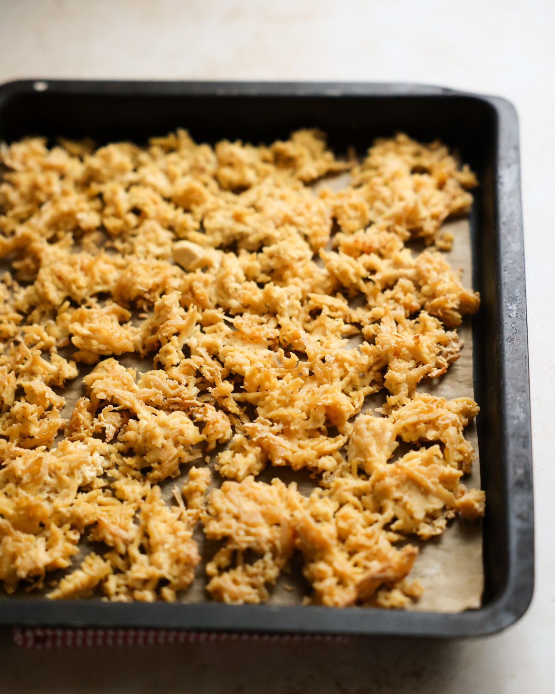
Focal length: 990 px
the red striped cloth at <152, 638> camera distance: 0.55 meters.
